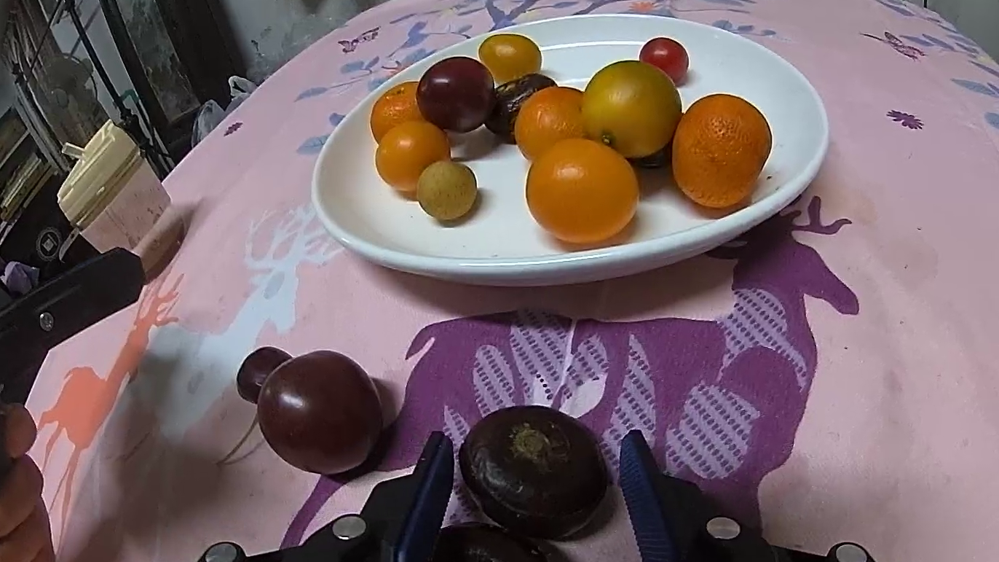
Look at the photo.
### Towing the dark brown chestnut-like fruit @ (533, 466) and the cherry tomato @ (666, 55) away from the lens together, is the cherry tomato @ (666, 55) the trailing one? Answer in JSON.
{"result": "no"}

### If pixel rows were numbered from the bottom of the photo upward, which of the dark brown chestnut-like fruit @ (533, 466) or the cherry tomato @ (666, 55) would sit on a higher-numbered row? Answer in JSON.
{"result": "the cherry tomato"}

